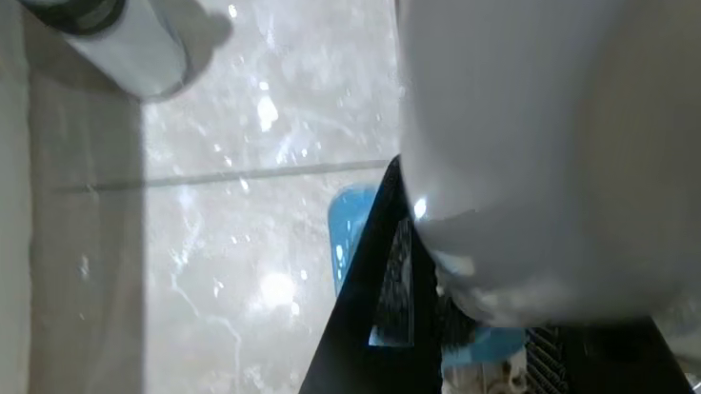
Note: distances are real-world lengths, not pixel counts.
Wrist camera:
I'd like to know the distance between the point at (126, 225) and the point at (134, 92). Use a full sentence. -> In the real scene, the point at (126, 225) and the point at (134, 92) are separated by 0.105m, point to point.
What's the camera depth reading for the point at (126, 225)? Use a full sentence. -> The z-distance from the camera to the point at (126, 225) is 0.505m.
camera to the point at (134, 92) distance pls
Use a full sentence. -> The distance between the lens and the point at (134, 92) is 0.507m.
